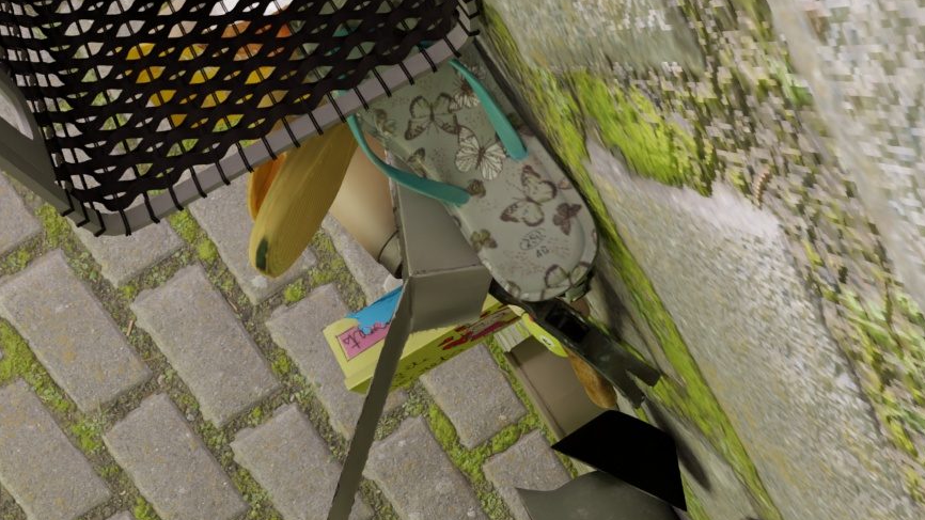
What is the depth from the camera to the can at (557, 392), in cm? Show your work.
Edge pixels: (504, 333), (568, 434)
True size across the line of sight ~ 13.4 cm
Size in the image = sqrt((568 - 504)**2 + (434 - 333)**2) = 120 px
Focal length ~ 980 px
Distance from the camera = focal length * true size / size in the image = 980 * 13.4 / 120 = 109.4 cm
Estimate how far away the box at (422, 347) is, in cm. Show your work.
Edge pixels: (345, 387), (501, 302)
True size across the line of sight ~ 19.0 cm
Size in the image = sqrt((501 - 345)**2 + (387 - 302)**2) = 178 px
Distance from the camera = focal length * true size / size in the image = 980 * 19.0 / 178 = 104.6 cm
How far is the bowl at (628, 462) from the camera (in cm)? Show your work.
Edge pixels: (552, 444), (686, 508)
True size across the line of sight ~ 12.5 cm
Size in the image = sqrt((686 - 552)**2 + (508 - 444)**2) = 148 px
Distance from the camera = focal length * true size / size in the image = 980 * 12.5 / 148 = 82.8 cm
